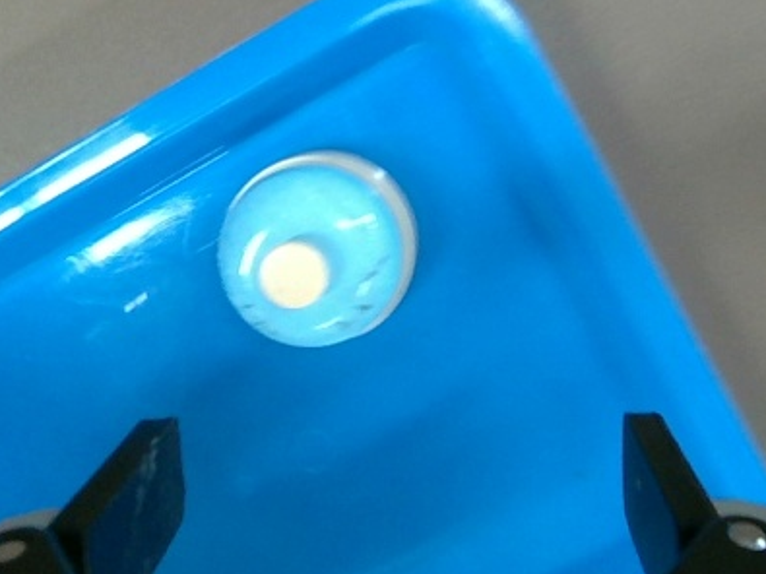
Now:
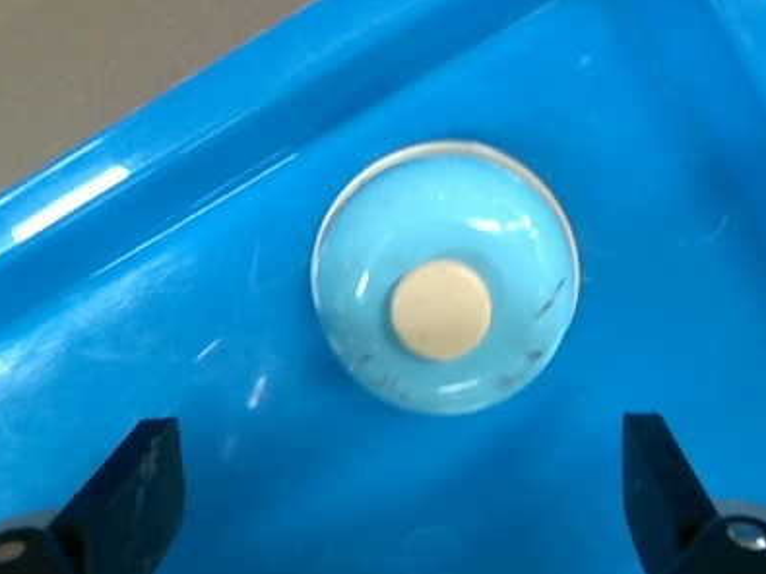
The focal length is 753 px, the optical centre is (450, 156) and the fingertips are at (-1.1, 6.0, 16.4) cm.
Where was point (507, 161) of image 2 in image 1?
[362, 170]
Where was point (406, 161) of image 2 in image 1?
[288, 168]
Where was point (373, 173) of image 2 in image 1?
[268, 174]
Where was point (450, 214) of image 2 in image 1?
[307, 210]
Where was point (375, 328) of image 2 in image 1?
[251, 286]
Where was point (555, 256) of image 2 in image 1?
[384, 240]
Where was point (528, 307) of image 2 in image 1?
[356, 274]
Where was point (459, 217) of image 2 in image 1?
[313, 212]
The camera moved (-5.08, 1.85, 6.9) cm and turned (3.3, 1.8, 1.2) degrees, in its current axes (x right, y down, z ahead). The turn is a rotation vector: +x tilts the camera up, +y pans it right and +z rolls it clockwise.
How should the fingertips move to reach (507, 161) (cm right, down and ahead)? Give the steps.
Match in image 1: (362, 170)
Lens distortion: small
Without the rotation = (362, 170) rotated by (-3.3, -1.8, -1.2) degrees = (338, 216)
Shift in x = 338 - 507 = -169 px
Pixels from centre = 338 - 450 = -112 px
Depth = (focal length * move right - pixels from centre * move ahead) / shift = (753 * (-5.08) - (-112) * 6.9) / (-169) = (-3825.24 - (-772.8)) / (-169) = -3052.44 / (-169) = 18.1 cm
Right of the camera = (x - centre x) * depth / focal length = (507 - 450) * 18.1 / 753 = 1.4 cm
Down from the camera = (y - centre y) * depth / focal length = (161 - 156) * 18.1 / 753 = 0.1 cm
Offset = (right, down, depth) - fingertips = (1.4, 0.1, 18.1) - (-1.1, 6.0, 16.4) = (2.5, -5.9, 1.7) cm
If I closed now, would that point be between the fingertips? no
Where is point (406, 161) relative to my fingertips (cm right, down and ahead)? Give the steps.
Match in image 1: (288, 168)
Lens distortion: small
Without the rotation = (288, 168) rotated by (-3.3, -1.8, -1.2) degrees = (263, 215)
Shift in x = 263 - 406 = -143 px
Pixels from centre = 263 - 450 = -187 px
Depth = (focal length * move right - pixels from centre * move ahead) / shift = (753 * (-5.08) - (-187) * 6.9) / (-143) = (-3825.24 - (-1290.3)) / (-143) = -2534.94 / (-143) = 17.7 cm
Right of the camera = (x - centre x) * depth / focal length = (406 - 450) * 17.7 / 753 = -1.0 cm
Down from the camera = (y - centre y) * depth / focal length = (161 - 156) * 17.7 / 753 = 0.1 cm
Offset = (right, down, depth) - fingertips = (-1.0, 0.1, 17.7) - (-1.1, 6.0, 16.4) = (0.1, -5.9, 1.3) cm
If I closed now, would that point be between the fingertips? no
